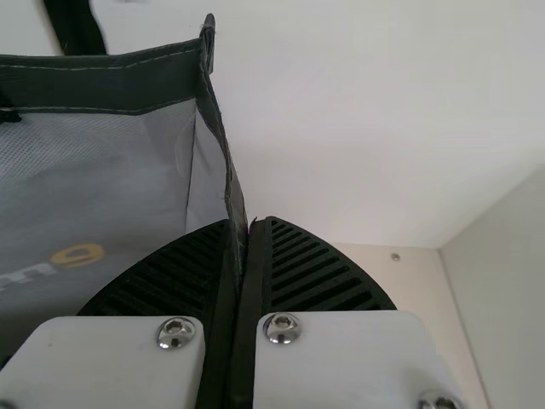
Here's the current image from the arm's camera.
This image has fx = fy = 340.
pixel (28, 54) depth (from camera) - 28.5 cm
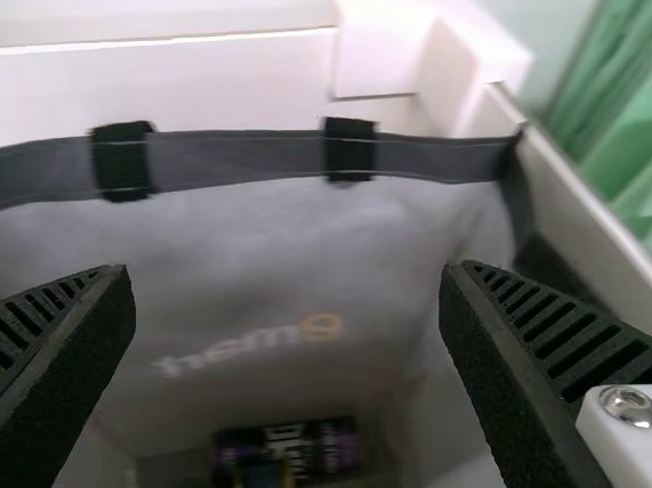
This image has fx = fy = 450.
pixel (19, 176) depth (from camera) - 19.6 cm
